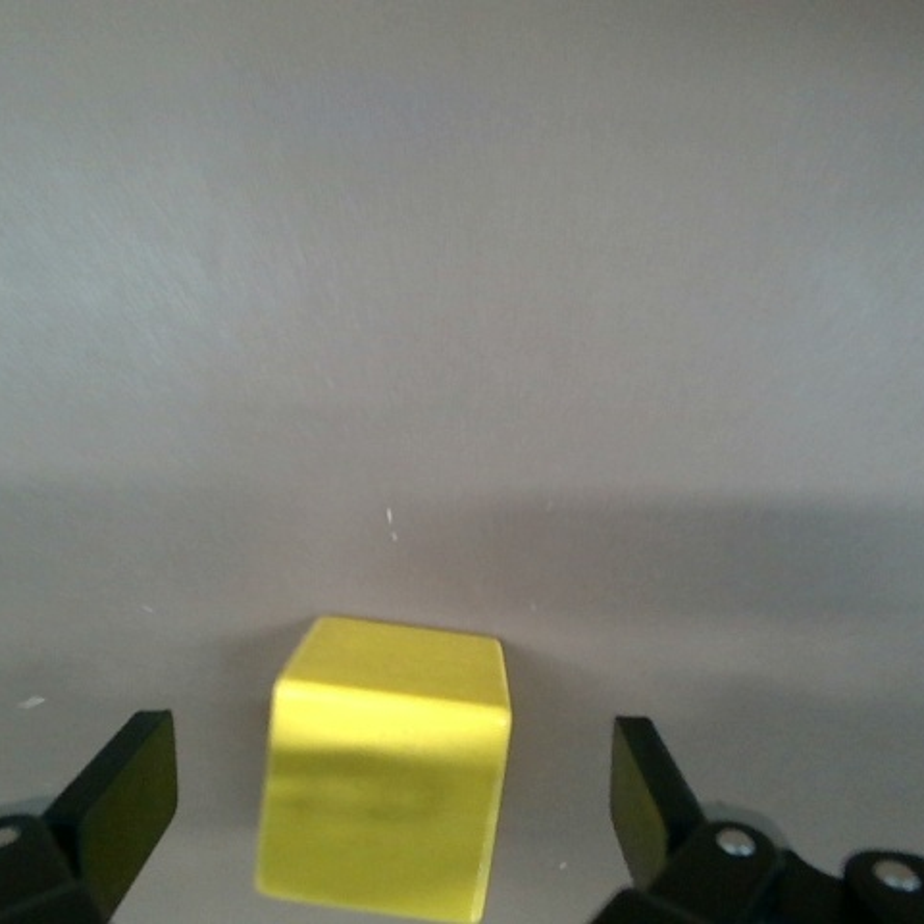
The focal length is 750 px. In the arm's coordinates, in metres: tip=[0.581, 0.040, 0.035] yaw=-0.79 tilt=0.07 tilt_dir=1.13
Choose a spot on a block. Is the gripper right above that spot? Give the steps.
Block: pixel (389, 790)
Spot straight below the gripper: (400, 736)
Offset right in the picture ≈ -0.001 m
Offset up in the picture ≈ -0.007 m
Picture right, in the arm's axes = (cos(yaw), sin(yaw)) = (cos(-0.79), sin(-0.79)) = (0.704, -0.710)
Picture up, in the arm's axes = (-sin(yaw), cos(yaw)) = (0.710, 0.704)
Move = offset right × picture right + offset up × picture up = -0.001 × (0.704, -0.710) + (-0.007) × (0.710, 0.704) = (-0.006, -0.004) m
Goal = tip + move = (0.581, 0.040) + (-0.006, -0.004) = (0.575, 0.036) m
Distance to move = √((-0.006)² + (-0.004)²) = 0.007 m
Lined up (within 0.02 m)? 0.007 < 0.02, so yes
